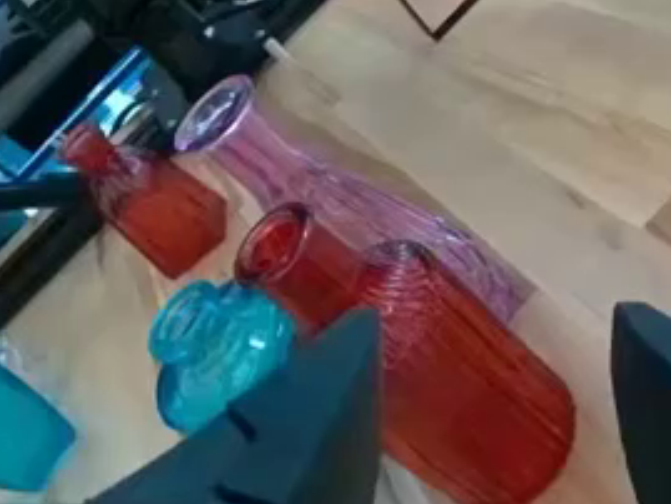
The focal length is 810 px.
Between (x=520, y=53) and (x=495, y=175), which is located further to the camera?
(x=520, y=53)

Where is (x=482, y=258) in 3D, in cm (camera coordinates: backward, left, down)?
(-35.3, -6.6, 0.3)

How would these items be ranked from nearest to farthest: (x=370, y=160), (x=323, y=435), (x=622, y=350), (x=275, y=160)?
(x=323, y=435), (x=622, y=350), (x=275, y=160), (x=370, y=160)

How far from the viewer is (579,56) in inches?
16.04

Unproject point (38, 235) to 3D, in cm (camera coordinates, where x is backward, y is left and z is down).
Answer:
(-77.3, 26.9, -1.6)

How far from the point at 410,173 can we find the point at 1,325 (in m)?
0.469

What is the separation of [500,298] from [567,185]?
0.064m

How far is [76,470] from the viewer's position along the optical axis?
1.663 feet

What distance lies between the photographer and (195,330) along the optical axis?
30.8 cm

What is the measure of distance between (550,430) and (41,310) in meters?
0.547

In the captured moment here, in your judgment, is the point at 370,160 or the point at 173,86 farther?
the point at 173,86

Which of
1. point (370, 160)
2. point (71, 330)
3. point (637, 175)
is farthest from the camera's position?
point (71, 330)

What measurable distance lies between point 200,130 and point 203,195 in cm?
29.4

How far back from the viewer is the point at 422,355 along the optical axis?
24.1cm

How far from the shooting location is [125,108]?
0.842m

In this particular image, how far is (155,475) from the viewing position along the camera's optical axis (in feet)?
0.214

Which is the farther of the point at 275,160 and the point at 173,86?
the point at 173,86

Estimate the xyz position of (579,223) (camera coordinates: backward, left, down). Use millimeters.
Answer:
(-337, -105, -12)

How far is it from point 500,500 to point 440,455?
0.108 feet

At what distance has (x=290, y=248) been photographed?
9.65 inches

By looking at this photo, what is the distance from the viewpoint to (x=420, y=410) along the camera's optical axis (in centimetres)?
24.8

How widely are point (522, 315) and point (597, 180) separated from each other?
2.75 inches

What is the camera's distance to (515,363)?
0.864 ft
